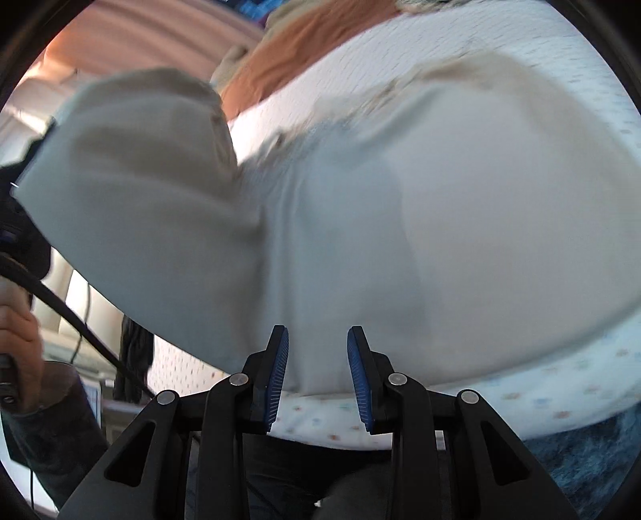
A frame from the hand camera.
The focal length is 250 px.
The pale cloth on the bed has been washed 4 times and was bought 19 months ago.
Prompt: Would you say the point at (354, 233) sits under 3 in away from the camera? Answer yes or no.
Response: No.

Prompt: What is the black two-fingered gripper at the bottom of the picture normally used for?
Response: It is used for grasping and moving objects.

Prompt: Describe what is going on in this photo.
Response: A black gripper with two blue-tipped fingers is pointed at a large pale cloth spread over a bed with a printed white cover. Some brown fabric is bunched up at the far side of the bed. At the left, a person's hand is holding a black device with a cable.

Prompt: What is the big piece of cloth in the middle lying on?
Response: It is lying on a bed with a white cover that has a small coloured print.

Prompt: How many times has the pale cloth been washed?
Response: 4 times

